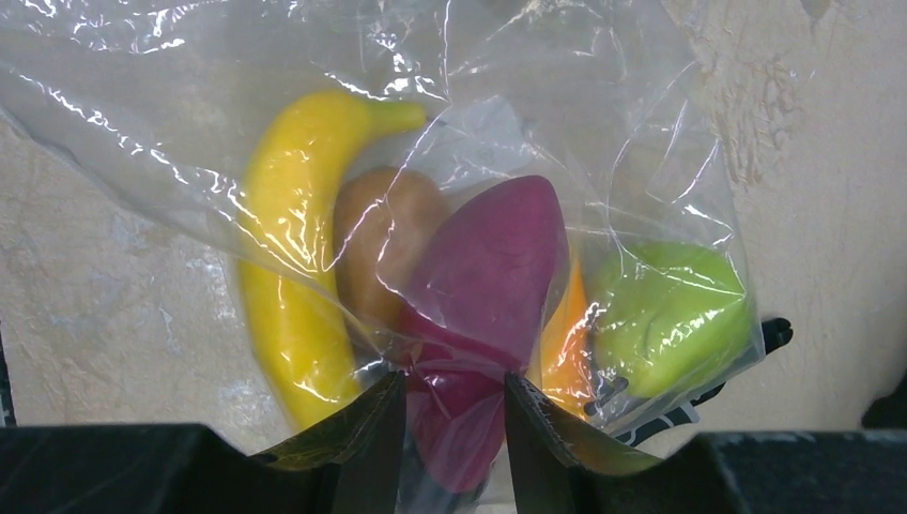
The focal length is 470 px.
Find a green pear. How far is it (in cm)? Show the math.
Pixel: (669, 293)
Endpoints: (667, 242), (678, 391)
Apparent size = √((678 − 667)² + (391 − 242)²) = 149 px
Real size ≈ 6.5 cm
Depth = focal length × real size / apparent size = 470 × 6.5 / 149 = 20.5 cm
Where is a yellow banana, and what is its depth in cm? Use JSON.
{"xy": [312, 141], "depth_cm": 17.5}
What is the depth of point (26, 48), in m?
0.201
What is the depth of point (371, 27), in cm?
22.4
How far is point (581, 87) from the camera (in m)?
0.245
